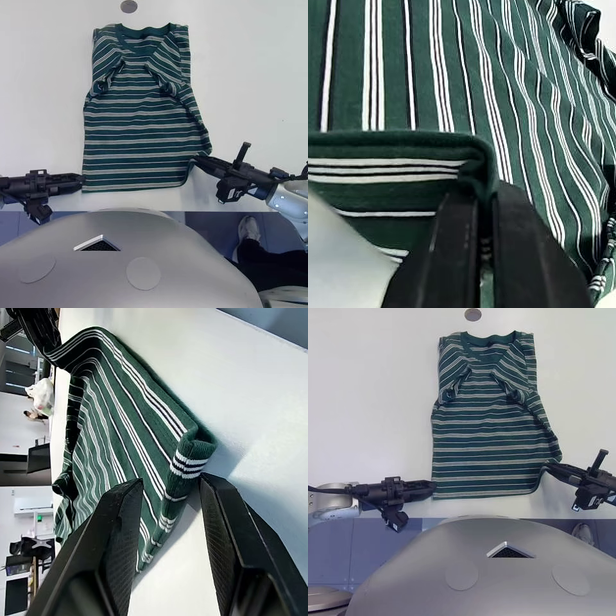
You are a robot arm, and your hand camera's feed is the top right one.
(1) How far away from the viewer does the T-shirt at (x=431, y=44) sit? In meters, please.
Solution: I'd estimate 0.169m.
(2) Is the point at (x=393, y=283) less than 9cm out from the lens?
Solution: Yes.
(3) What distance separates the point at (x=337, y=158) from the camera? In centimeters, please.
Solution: 10.1cm from the camera.
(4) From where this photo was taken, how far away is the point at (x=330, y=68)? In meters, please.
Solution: The point at (x=330, y=68) sits about 0.129m away.
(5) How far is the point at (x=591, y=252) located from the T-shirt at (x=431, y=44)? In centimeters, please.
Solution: About 16.0cm apart.
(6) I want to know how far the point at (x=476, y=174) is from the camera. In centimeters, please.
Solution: Roughly 8.8cm.
